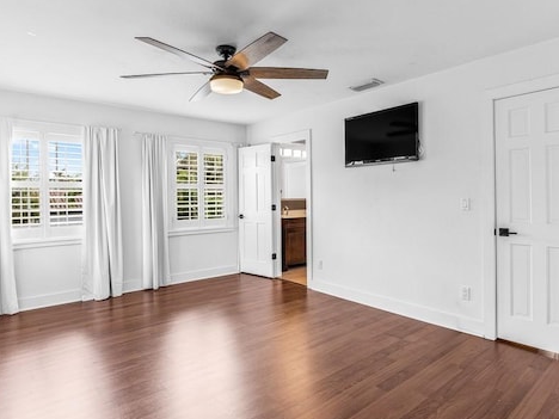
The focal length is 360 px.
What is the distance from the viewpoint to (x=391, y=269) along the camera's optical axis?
4.16 meters

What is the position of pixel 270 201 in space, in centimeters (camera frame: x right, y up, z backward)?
(-13, 14, -584)

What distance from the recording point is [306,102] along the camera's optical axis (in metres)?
4.80

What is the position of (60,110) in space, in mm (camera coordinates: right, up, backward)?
(-2778, 1264, -4724)

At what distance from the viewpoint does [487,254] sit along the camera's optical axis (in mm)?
3294

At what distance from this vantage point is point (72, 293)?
189 inches

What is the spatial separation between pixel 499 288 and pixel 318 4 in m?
2.86

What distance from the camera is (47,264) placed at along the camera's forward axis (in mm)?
4632

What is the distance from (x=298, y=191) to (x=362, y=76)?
14.1 ft

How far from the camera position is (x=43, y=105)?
4612 mm

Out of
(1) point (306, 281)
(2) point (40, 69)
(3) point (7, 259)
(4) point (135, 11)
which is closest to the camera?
(4) point (135, 11)

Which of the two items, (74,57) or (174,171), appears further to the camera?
(174,171)

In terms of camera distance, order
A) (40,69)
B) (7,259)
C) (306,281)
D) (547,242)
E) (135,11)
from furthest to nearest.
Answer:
(306,281) → (7,259) → (40,69) → (547,242) → (135,11)

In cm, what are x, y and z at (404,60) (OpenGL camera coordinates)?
(117, 139, -332)

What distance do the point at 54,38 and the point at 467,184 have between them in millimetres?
3789

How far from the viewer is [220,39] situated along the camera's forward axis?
2.88 m

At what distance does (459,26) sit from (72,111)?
4.57 meters

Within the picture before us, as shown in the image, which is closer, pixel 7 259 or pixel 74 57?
pixel 74 57

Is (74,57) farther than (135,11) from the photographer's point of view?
Yes

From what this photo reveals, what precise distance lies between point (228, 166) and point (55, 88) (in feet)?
8.92

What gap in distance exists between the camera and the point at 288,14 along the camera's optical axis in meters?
2.49

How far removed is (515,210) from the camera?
313cm

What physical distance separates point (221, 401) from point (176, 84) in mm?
3191
